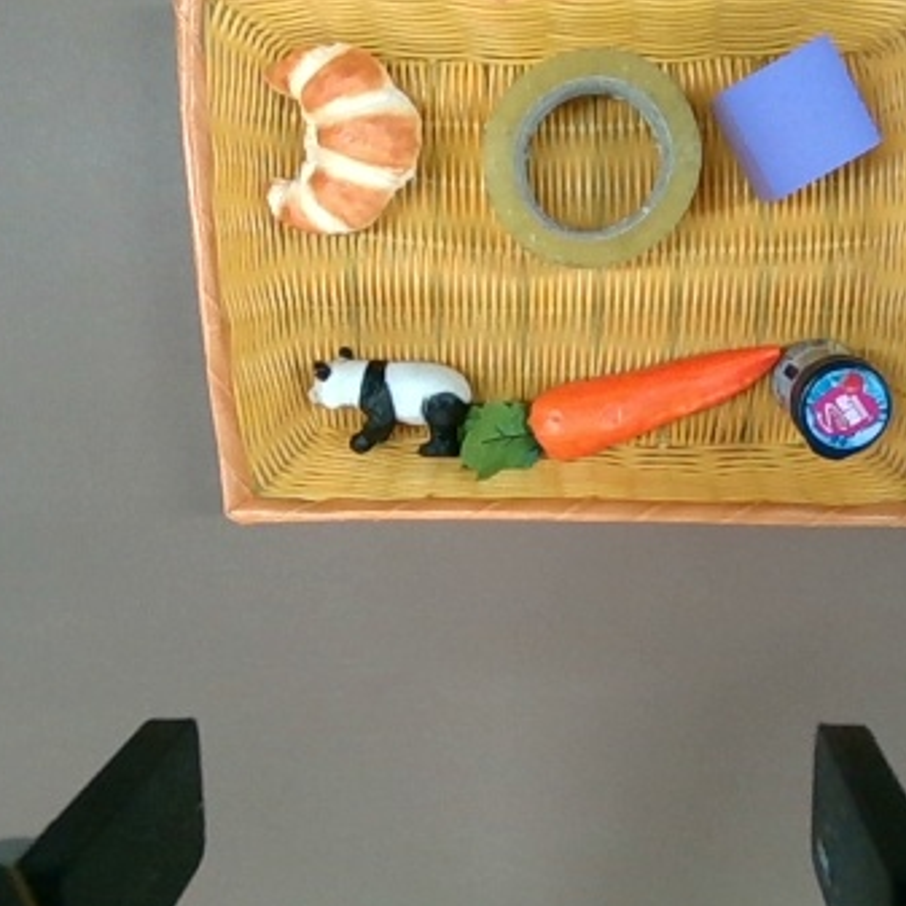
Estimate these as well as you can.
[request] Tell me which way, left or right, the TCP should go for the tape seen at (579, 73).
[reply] Right.
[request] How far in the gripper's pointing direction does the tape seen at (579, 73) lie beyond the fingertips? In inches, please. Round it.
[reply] ~15 inches.
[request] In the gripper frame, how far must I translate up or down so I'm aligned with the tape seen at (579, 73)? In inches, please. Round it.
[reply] Up by 8 inches.
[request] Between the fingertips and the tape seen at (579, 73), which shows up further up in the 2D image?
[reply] The tape seen at (579, 73).
